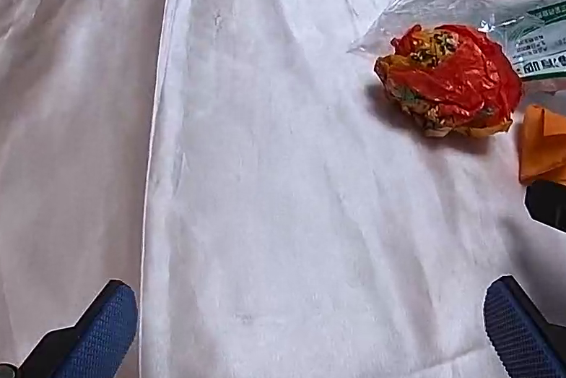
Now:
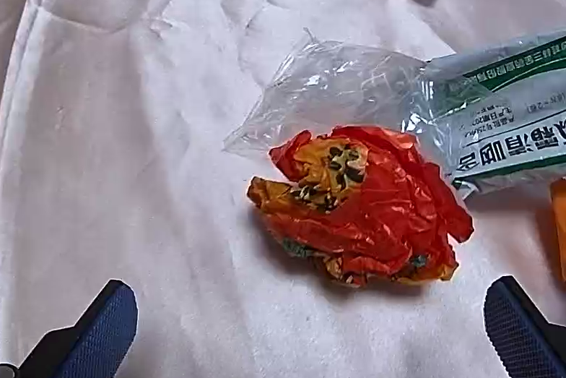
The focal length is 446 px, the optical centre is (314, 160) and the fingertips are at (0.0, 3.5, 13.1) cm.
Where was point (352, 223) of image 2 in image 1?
[447, 79]
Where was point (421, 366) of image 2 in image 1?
[487, 194]
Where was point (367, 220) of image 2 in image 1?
[457, 78]
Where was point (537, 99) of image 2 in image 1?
[563, 36]
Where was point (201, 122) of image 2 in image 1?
[330, 34]
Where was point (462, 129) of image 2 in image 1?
[512, 50]
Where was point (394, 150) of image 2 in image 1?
[474, 38]
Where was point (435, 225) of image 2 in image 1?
[498, 86]
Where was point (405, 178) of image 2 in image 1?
[480, 54]
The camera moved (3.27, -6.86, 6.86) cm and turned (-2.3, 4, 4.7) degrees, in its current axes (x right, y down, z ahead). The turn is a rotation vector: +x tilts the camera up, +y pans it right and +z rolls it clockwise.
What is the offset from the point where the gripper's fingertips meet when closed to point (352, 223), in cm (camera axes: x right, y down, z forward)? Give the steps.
In image 1: (447, 79)
Lens distortion: small
Corrected for the turn = (447, 79) rotated by (2.3, -4, -4.7) degrees = (407, 53)
Parallax in y = 53 - 223 = -170 px
Pixels from centre = 53 - 160 = -107 px
Depth = (focal length · move down - pixels from centre · move ahead) / parallax = (446 · (-6.86) - (-107) · 6.86) / (-170) = (-3059.56 - (-734.02)) / (-170) = -2325.54 / (-170) = 13.7 cm
Right of the camera = (x - centre x) · depth / focal length = (352 - 314) · 13.7 / 446 = 1.2 cm
Down from the camera = (y - centre y) · depth / focal length = (223 - 160) · 13.7 / 446 = 1.9 cm
Offset = (right, down, depth) - fingertips = (1.2, 1.9, 13.7) - (0.0, 3.5, 13.1) = (1.2, -1.6, 0.6) cm
Between the fingers? maybe
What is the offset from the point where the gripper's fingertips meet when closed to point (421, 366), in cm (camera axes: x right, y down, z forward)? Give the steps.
In image 1: (487, 194)
Lens distortion: too large to triangulate
Depth by eye ≈ 14.0 cm
Right of the camera ≈ 3.7 cm
Down from the camera ≈ 7.1 cm
Offset = (right, down, depth) - fingertips = (3.7, 7.1, 14.0) - (0.0, 3.5, 13.1) = (3.7, 3.6, 0.9) cm
Between the fingers? no
